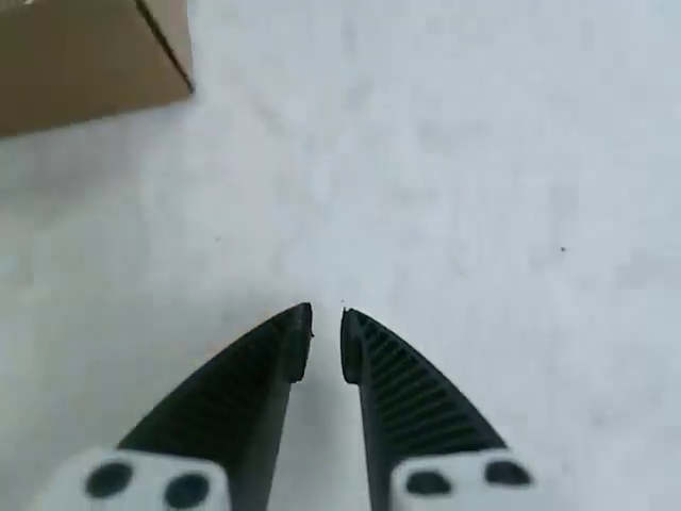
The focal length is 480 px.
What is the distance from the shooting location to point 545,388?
0.153 m

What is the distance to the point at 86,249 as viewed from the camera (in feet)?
0.558

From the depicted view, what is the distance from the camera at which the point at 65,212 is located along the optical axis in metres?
0.173

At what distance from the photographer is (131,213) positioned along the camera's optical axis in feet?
0.565

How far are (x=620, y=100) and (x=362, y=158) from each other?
0.309 feet

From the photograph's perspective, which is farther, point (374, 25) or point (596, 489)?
point (374, 25)

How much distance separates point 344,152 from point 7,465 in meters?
0.151

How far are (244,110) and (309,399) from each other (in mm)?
107

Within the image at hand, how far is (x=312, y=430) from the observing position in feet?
0.494

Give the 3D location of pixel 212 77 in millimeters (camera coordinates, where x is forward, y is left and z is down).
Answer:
(182, 53, -68)

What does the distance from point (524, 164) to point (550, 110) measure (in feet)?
0.075

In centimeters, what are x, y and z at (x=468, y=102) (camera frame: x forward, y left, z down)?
(17.5, -4.3, -5.6)

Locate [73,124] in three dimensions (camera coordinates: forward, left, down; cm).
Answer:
(17.8, 10.3, -4.9)

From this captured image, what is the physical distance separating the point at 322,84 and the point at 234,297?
0.085 metres

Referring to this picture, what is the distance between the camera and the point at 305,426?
15.1 cm

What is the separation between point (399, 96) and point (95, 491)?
152 mm

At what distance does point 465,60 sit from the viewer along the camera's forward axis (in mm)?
179

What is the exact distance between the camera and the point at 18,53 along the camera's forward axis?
0.133 metres

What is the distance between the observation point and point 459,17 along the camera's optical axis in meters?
0.182
